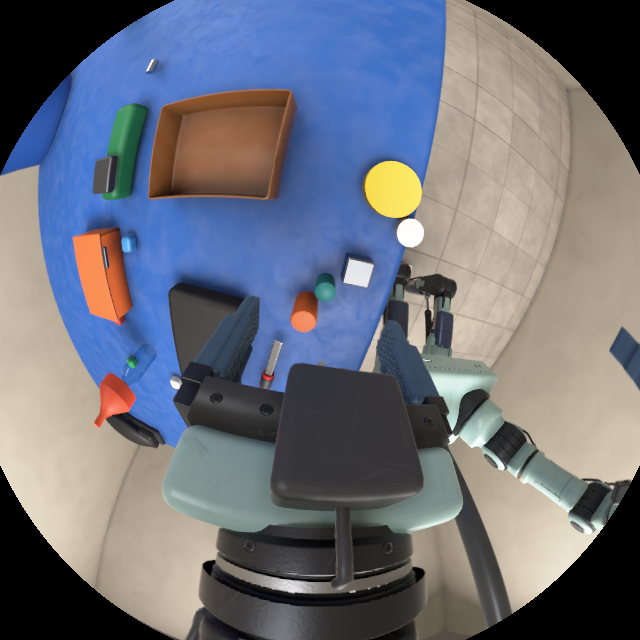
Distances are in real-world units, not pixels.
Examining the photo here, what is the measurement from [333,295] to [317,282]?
0.029 meters

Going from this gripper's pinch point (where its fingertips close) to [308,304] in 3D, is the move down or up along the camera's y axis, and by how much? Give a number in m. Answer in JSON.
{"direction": "up", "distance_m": 0.024}

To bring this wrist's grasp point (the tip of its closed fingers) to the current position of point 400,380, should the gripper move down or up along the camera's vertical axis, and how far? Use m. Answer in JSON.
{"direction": "down", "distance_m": 0.033}

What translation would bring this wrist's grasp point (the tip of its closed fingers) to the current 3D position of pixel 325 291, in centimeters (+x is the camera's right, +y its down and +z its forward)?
(0.6, -4.0, 11.4)

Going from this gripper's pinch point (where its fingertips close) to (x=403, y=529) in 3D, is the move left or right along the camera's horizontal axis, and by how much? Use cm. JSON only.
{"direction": "right", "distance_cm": 2.2}

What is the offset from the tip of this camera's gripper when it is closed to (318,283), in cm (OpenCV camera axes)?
(-0.3, -5.1, 11.9)

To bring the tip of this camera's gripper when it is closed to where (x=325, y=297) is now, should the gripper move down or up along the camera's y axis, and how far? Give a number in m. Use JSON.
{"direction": "up", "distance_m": 0.033}

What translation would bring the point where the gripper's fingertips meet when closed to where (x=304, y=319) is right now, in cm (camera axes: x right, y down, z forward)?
(-2.2, -0.4, 11.6)

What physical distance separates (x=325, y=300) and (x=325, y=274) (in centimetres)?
4.1

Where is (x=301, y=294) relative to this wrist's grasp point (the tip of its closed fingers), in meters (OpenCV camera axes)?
(-0.029, -0.041, 0.152)

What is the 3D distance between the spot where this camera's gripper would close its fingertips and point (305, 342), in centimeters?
21.8

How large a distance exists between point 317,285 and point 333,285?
0.021 metres

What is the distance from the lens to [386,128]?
7.33 inches

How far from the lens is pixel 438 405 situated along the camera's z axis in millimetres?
86

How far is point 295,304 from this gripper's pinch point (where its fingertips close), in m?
0.141

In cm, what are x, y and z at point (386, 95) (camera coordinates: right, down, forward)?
(8.8, -29.7, 15.6)

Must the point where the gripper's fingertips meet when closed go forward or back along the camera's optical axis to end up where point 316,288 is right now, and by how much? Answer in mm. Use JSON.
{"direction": "forward", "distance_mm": 116}

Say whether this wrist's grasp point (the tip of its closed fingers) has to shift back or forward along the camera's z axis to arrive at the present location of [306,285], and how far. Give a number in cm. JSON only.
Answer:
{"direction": "forward", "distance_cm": 15.5}

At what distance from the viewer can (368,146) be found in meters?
0.203

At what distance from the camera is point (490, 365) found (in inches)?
57.67
